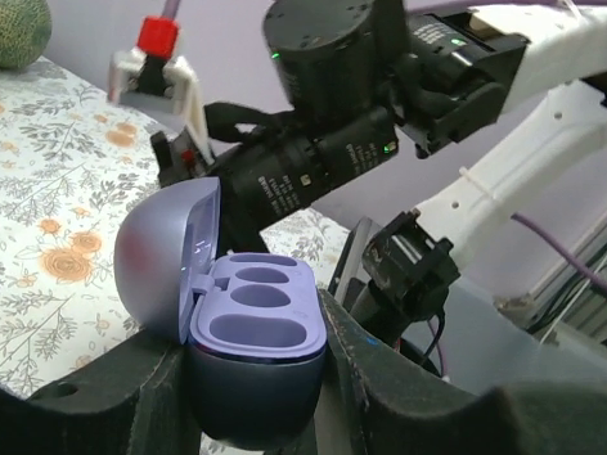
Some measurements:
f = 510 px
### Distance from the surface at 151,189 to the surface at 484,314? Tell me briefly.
Around 0.51 m.

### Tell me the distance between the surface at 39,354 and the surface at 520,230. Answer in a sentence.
My estimate is 0.68 m.

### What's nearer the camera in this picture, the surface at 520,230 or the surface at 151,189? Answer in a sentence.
The surface at 151,189 is the nearer one.

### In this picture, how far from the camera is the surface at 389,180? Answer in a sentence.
That's 0.80 m.

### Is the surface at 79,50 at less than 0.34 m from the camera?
no

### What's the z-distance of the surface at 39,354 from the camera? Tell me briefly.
Looks like 0.36 m.

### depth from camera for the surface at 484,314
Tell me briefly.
0.76 m, roughly.

